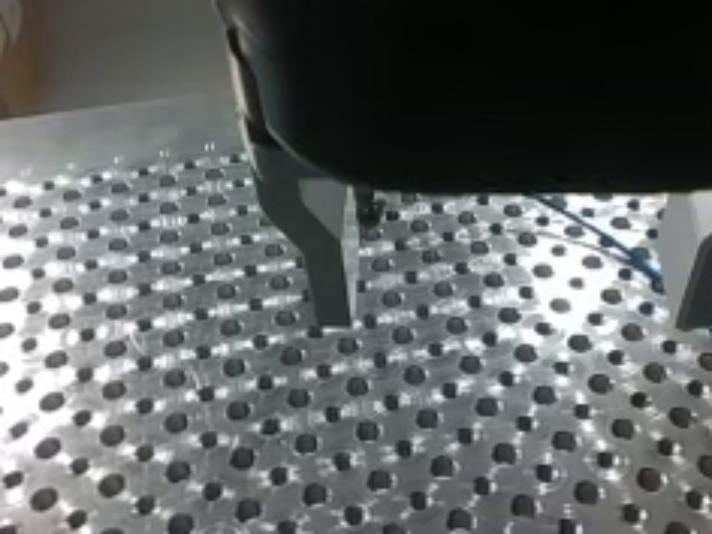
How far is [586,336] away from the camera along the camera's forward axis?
320 millimetres

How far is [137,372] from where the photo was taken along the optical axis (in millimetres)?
327

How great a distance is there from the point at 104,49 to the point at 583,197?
1.757 metres

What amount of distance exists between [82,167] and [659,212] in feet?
0.833

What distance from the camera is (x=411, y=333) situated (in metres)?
0.331

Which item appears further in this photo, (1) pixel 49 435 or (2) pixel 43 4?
(2) pixel 43 4

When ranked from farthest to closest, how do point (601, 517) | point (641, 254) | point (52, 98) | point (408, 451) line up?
point (52, 98) → point (641, 254) → point (408, 451) → point (601, 517)

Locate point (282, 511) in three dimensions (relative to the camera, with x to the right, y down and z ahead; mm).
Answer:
(-22, 73, 278)

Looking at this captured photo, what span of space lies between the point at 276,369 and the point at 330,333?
25 mm

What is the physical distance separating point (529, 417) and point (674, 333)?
66 millimetres

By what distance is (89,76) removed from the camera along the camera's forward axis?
1.883m

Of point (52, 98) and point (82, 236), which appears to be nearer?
point (82, 236)

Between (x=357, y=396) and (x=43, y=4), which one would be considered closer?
(x=357, y=396)

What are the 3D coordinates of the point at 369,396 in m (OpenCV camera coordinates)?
(0.005, 0.044, 0.308)

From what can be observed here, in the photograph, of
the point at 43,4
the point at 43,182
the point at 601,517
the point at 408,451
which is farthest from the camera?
the point at 43,4

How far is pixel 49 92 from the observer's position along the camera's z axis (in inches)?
72.66

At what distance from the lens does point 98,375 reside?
0.328 meters

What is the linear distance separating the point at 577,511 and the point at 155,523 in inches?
4.94

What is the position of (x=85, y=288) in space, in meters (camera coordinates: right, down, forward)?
(-0.103, 0.008, 0.363)

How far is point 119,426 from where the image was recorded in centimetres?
30.9

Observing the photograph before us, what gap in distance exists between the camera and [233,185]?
41.0 centimetres

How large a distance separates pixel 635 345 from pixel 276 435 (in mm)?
127

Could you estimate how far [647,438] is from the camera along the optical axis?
284 mm
